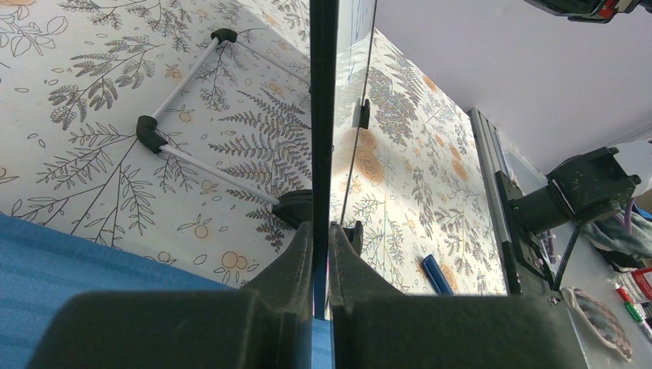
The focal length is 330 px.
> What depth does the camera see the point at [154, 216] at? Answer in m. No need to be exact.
roughly 0.19 m
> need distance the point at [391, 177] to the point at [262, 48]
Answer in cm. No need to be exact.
roughly 20 cm
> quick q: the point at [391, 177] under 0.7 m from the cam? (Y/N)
Y
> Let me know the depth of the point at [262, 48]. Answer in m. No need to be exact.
roughly 0.35 m
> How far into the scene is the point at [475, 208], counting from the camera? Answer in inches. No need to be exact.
roughly 19 in
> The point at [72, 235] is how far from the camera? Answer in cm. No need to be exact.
roughly 16 cm
